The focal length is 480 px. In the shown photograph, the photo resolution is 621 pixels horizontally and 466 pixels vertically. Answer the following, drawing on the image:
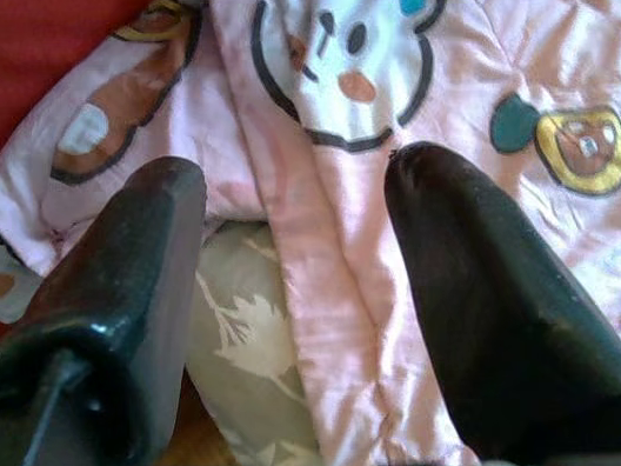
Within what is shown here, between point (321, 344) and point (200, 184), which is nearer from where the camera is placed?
point (200, 184)

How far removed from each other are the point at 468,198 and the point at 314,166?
27.8cm

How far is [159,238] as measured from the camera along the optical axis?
0.213 feet

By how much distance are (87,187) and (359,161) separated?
8.03 inches

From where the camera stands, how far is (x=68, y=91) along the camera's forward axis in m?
0.361

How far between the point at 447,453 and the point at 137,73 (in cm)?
34.8

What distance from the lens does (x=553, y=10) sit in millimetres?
406

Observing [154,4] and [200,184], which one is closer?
[200,184]

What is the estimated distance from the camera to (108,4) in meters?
0.361

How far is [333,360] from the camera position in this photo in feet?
1.027

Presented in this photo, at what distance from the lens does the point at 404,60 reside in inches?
14.55

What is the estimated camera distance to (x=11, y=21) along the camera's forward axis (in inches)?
11.87

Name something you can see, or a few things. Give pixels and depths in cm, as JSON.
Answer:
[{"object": "grey leaf-print sheet", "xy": [252, 359], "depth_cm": 33.7}]

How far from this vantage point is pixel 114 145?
345 millimetres

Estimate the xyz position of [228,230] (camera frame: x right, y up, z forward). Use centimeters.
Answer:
(-6.6, 0.2, 37.0)

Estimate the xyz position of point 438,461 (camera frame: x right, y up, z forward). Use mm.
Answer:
(74, -133, 276)

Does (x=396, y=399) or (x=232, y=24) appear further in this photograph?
(x=232, y=24)

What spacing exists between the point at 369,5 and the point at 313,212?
0.567ft
